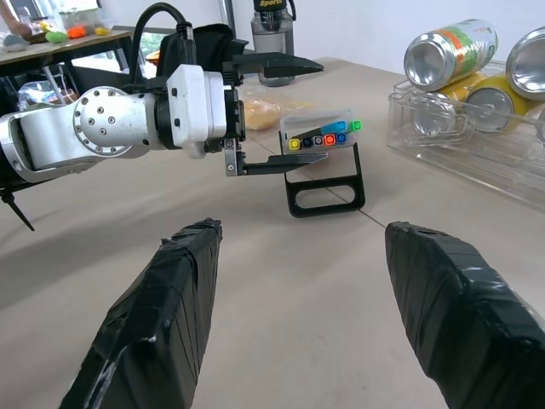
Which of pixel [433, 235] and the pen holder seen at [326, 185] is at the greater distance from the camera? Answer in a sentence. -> Measured from the camera, the farther of pixel [433, 235] and the pen holder seen at [326, 185] is the pen holder seen at [326, 185].
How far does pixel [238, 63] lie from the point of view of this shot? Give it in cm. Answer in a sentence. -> The distance from the camera to pixel [238, 63] is 26.3cm.
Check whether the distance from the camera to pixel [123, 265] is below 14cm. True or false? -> false
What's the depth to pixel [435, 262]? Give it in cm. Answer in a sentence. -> Along the camera's viewing axis, pixel [435, 262] is 7.2cm out.
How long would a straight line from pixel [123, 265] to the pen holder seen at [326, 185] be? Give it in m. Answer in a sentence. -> A straight line from pixel [123, 265] to the pen holder seen at [326, 185] would be 0.215m long.
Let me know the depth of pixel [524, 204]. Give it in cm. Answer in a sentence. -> Pixel [524, 204] has a depth from the camera of 32.0cm.
